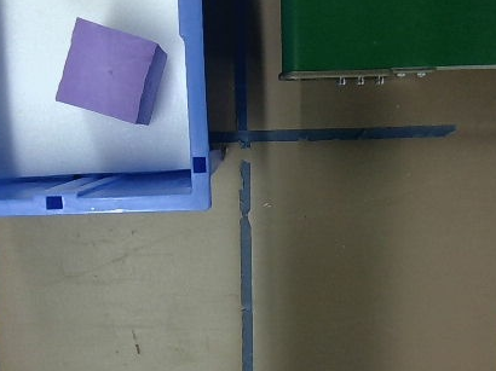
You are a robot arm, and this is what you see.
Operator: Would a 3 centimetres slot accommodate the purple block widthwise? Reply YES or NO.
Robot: NO
